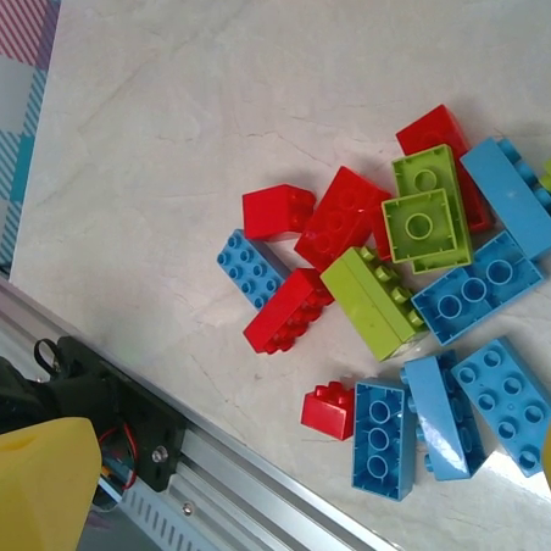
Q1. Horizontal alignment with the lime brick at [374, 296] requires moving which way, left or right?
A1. right

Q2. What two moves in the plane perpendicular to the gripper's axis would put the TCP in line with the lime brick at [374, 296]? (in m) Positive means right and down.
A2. [0.03, 0.07]

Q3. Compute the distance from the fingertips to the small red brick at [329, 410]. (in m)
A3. 0.20

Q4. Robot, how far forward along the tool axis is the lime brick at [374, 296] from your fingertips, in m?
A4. 0.17

